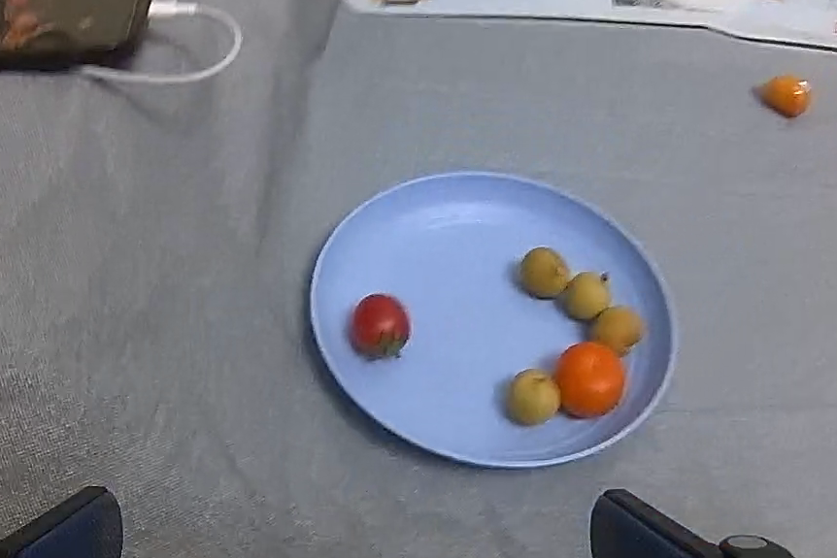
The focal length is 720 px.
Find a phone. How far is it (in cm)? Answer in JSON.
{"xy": [77, 16], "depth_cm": 29.7}
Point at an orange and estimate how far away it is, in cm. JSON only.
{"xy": [588, 375], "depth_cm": 34.5}
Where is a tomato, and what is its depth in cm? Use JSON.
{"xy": [379, 326], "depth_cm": 36.7}
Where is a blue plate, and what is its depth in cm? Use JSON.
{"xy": [443, 244], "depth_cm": 42.3}
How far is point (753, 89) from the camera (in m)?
0.544
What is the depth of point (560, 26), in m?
0.594
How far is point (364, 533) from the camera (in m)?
0.321
